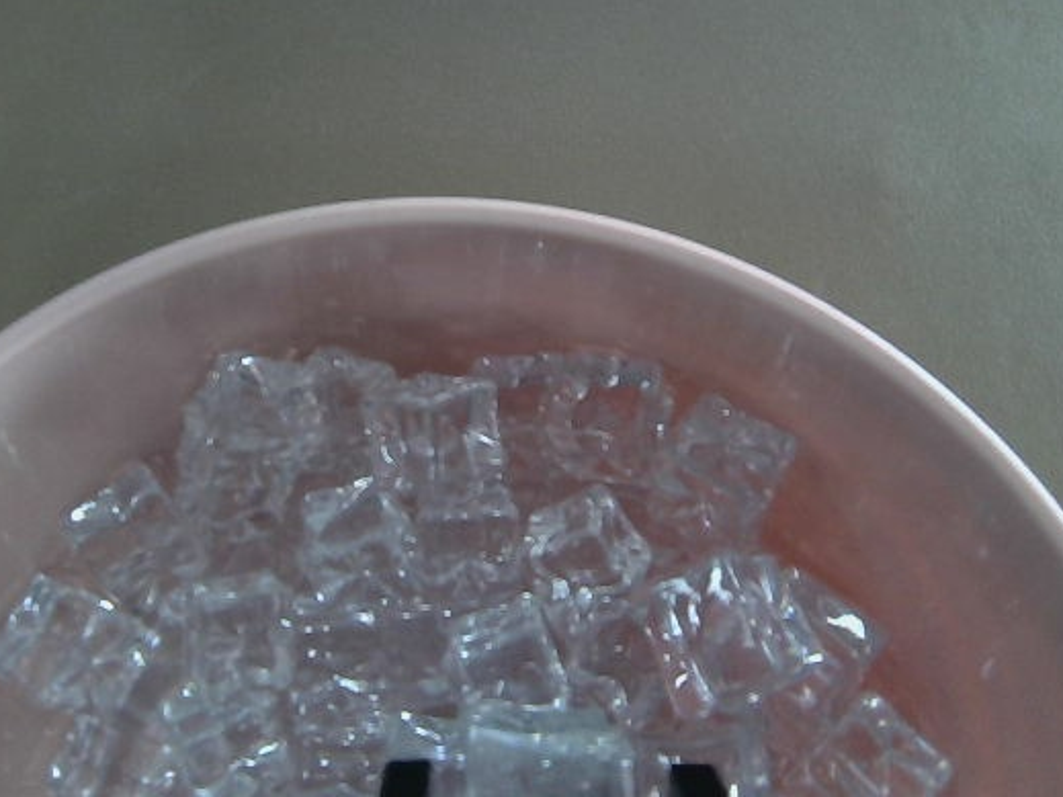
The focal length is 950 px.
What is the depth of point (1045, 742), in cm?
14.1
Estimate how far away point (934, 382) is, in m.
0.221
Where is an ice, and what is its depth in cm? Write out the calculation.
Pixel: (68, 648)
Opposite edges: (13, 610), (128, 689)
Size in the image = √((128 − 13)² + (689 − 610)²) = 140 px
Actual size ≈ 2.6 cm
Depth = focal length × actual size ÷ size in the image = 950 × 2.6 ÷ 140 = 17.6 cm
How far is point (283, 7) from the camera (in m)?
0.229
